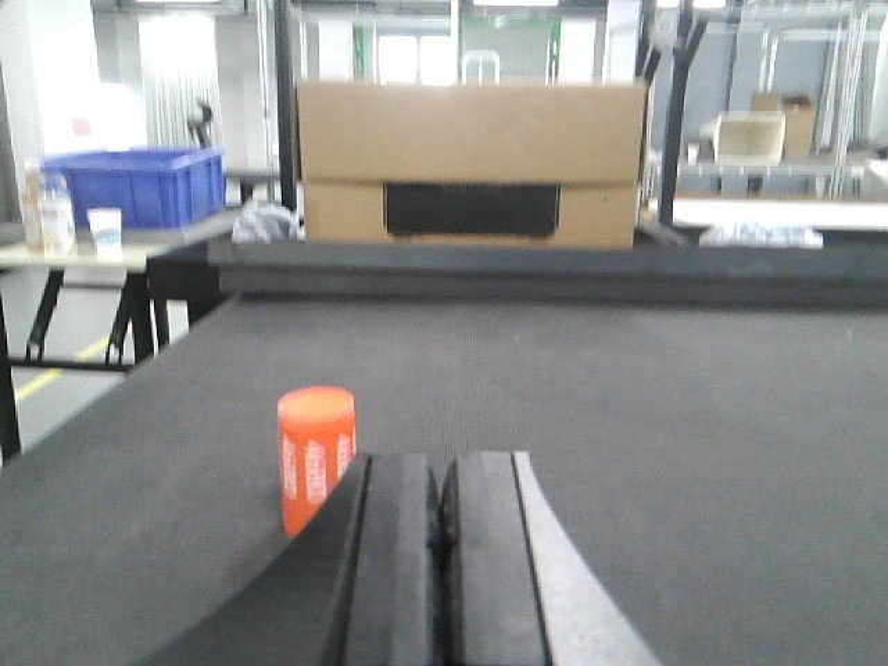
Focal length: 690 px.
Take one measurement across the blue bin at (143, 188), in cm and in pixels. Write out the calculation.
Actual span ≈ 37.2 cm
Edge pixels: (70, 188), (224, 188)
Span in the image = 224 - 70 = 154 px
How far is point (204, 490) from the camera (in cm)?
46.7
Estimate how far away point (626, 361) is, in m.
0.717
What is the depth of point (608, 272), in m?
0.911
